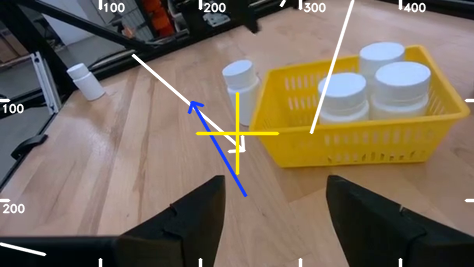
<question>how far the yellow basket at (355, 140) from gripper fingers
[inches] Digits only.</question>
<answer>4.6</answer>
